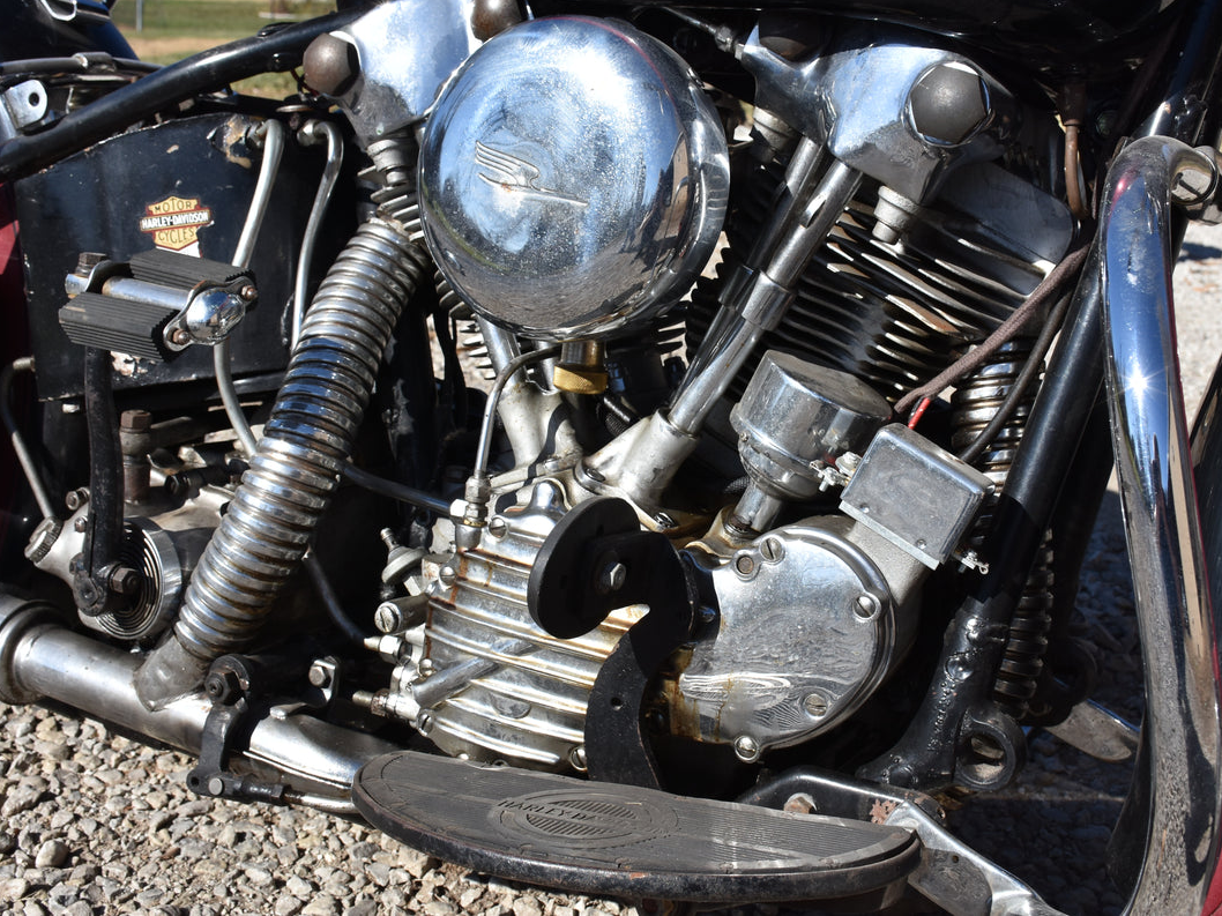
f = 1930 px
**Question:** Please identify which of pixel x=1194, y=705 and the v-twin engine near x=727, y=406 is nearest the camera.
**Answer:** pixel x=1194, y=705

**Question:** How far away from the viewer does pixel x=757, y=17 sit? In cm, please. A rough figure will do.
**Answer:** ~116 cm

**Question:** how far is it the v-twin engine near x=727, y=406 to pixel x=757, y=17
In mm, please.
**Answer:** ~245 mm

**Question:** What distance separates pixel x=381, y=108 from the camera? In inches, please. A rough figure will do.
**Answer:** ~49 in

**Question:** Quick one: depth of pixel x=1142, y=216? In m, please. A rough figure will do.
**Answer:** ~0.99 m

